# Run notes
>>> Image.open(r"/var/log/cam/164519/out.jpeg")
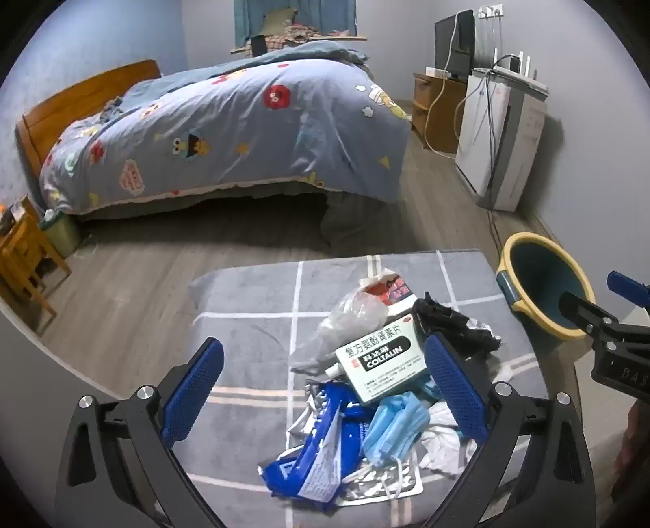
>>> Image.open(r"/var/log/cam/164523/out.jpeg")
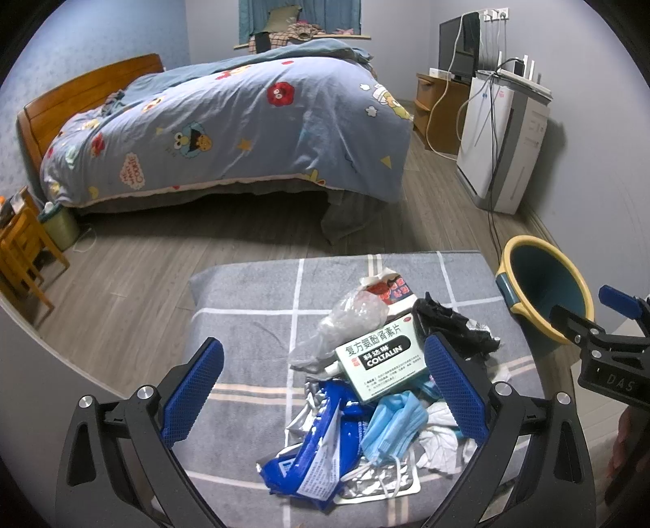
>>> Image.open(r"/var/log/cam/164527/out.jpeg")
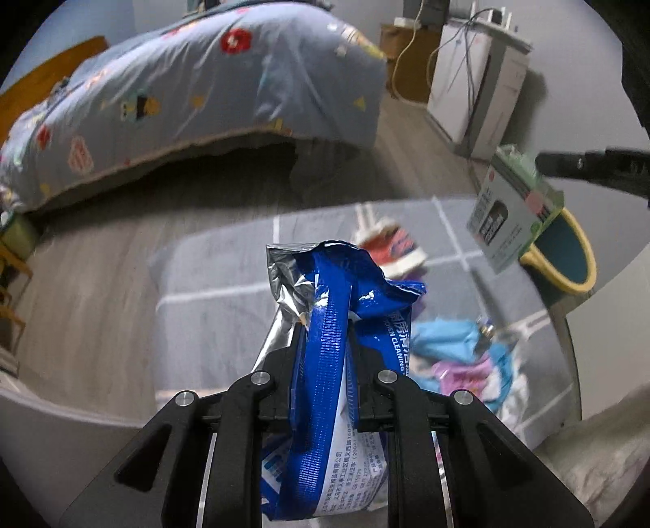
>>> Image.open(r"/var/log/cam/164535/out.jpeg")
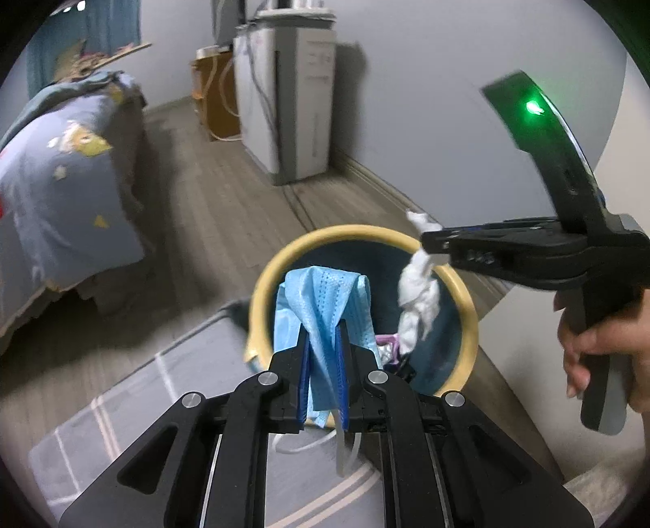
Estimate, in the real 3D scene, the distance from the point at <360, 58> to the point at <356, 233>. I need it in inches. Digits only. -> 26.1
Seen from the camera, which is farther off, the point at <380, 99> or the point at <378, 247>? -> point at <380, 99>
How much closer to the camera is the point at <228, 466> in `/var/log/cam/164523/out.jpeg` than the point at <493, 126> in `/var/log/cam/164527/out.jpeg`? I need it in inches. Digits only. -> 21.0
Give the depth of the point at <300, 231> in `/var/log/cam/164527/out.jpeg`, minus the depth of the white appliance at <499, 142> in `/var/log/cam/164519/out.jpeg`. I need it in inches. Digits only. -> -15.1
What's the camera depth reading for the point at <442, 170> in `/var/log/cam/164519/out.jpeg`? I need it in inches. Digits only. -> 46.5
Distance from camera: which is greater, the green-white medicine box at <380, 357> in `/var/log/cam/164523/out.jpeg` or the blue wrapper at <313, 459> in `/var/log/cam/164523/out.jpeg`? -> green-white medicine box
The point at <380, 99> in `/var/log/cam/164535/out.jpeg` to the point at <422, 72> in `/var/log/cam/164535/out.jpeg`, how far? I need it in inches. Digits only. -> 7.1
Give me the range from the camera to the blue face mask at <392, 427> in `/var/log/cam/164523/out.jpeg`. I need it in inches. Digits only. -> 8.6
